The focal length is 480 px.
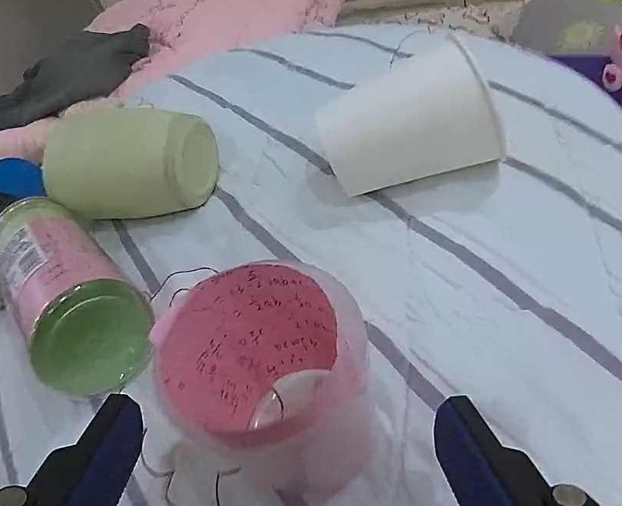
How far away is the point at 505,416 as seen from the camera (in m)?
0.163

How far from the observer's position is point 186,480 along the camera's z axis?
182 mm

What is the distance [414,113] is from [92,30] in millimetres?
1515

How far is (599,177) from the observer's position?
0.741 feet

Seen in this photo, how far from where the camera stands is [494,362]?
0.590 feet

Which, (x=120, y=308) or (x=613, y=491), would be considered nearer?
(x=613, y=491)

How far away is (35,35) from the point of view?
8.787 feet

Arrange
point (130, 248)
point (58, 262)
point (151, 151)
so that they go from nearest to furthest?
point (58, 262) < point (151, 151) < point (130, 248)

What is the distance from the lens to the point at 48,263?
8.05 inches

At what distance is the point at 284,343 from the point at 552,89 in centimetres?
25.6

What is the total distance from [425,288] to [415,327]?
0.022m

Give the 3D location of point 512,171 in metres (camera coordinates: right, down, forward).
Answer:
(0.112, -0.046, 0.246)

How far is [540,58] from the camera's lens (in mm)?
318

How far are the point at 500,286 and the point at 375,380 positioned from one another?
0.071 meters

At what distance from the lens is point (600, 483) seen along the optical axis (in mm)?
134

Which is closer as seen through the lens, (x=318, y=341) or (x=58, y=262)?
(x=318, y=341)

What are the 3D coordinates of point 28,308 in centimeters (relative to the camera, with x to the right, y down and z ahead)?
(-12.9, 2.4, 18.9)

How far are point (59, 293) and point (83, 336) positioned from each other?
0.082 feet

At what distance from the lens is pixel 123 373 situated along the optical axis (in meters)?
0.221

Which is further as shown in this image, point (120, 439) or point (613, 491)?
point (613, 491)

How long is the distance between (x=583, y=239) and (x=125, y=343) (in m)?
0.230

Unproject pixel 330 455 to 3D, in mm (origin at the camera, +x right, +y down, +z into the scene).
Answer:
(7, 67, 147)

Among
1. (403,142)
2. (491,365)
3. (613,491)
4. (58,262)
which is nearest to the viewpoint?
(613,491)
